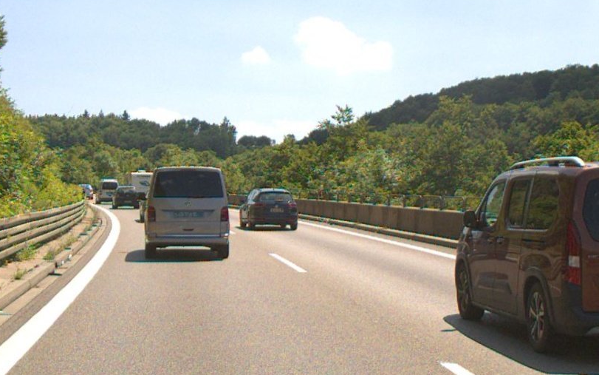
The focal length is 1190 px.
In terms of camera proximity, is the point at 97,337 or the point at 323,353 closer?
the point at 323,353

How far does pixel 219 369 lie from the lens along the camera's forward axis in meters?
10.2

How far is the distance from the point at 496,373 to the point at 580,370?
0.88m

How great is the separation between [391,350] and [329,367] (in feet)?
4.16

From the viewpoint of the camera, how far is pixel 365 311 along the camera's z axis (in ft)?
50.1

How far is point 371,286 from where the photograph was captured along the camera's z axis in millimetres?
19109

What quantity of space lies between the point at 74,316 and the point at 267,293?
4095mm

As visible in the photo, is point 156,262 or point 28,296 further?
point 156,262

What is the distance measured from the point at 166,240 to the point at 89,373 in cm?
1507

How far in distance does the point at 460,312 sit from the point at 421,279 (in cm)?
611

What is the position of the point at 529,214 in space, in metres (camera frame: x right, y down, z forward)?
(2.35, 0.26, 12.43)

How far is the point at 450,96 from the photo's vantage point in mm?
72263

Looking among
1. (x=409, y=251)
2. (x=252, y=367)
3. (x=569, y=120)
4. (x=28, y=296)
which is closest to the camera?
(x=252, y=367)

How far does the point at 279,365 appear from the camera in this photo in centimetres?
1055

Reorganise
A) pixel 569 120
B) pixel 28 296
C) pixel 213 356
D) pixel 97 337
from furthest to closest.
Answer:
pixel 569 120, pixel 28 296, pixel 97 337, pixel 213 356

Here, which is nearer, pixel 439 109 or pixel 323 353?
pixel 323 353

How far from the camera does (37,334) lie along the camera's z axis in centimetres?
1249

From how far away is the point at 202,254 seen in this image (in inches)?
1074

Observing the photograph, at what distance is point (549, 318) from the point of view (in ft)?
37.6

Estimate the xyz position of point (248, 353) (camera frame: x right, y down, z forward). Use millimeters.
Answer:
(-481, 1477, 11138)

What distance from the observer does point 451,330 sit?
13313mm

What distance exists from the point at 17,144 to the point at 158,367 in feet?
105

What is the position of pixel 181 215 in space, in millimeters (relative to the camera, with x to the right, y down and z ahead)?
(-2507, 570, 25180)
